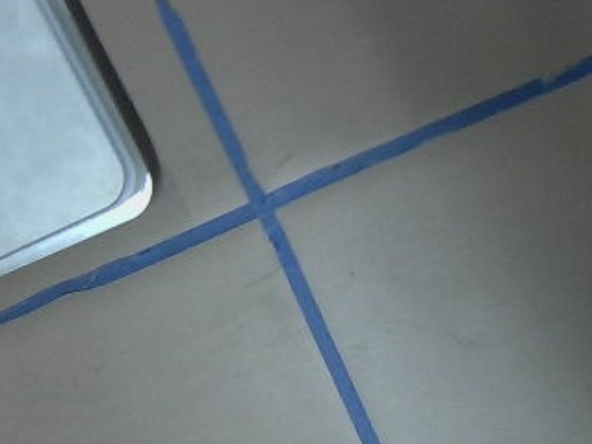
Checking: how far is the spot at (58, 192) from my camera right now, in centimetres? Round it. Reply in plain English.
From the viewpoint of this photo, the spot at (58, 192) is 47 centimetres away.
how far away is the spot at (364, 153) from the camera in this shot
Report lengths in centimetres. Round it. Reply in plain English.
The spot at (364, 153) is at a depth of 49 centimetres.
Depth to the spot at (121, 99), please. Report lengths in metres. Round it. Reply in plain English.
The spot at (121, 99) has a depth from the camera of 0.50 metres.
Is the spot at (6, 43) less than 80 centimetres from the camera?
yes
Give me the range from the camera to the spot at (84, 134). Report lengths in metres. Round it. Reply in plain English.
The camera sees the spot at (84, 134) at a depth of 0.47 metres.
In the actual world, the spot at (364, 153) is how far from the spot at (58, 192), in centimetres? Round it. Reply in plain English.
Straight-line distance, the spot at (364, 153) to the spot at (58, 192): 17 centimetres.
